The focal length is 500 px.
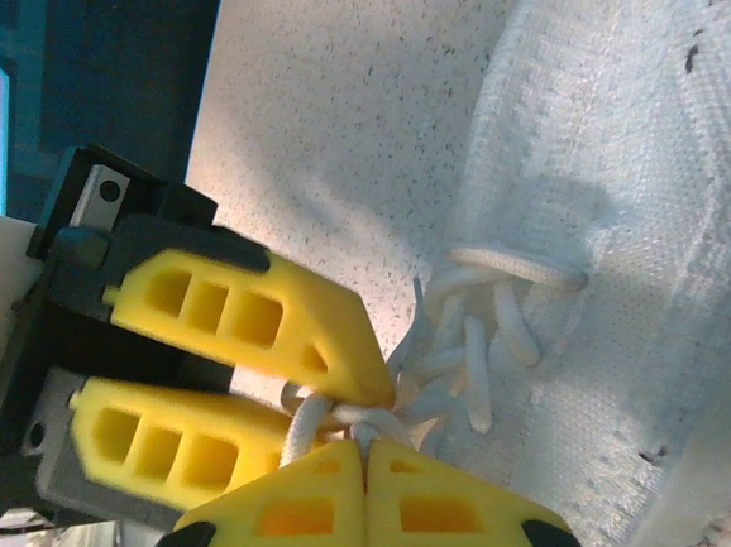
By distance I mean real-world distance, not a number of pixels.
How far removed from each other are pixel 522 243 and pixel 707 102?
0.046 metres

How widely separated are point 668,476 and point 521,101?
0.302 feet

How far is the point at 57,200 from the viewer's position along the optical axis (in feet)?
0.461

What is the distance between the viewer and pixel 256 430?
0.331ft

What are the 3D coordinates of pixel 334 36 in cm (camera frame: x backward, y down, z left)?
(-30.0, -14.3, 1.9)

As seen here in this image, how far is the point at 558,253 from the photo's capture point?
4.54 inches

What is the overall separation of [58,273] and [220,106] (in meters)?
0.437

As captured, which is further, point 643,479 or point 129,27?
point 129,27

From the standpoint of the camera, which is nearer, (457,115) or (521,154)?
(521,154)

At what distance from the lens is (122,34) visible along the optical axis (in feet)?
1.917

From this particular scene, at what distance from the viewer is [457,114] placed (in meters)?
0.198

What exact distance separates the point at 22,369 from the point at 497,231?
4.81 inches

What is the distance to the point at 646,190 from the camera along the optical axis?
0.101 meters

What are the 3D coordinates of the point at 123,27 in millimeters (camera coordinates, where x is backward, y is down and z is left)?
(-581, -291, 286)

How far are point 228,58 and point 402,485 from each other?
0.523 meters

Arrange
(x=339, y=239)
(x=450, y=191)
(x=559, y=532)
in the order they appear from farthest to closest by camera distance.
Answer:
(x=339, y=239), (x=450, y=191), (x=559, y=532)

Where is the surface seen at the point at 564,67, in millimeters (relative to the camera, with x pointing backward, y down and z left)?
(-124, -51, -50)

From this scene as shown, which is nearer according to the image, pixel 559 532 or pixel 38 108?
pixel 559 532

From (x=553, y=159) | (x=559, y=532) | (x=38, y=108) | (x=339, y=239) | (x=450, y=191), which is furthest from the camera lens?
(x=38, y=108)

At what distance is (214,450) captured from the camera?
0.105 meters

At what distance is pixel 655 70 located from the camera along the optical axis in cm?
10.5

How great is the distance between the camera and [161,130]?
656mm

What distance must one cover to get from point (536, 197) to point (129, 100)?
0.635 m
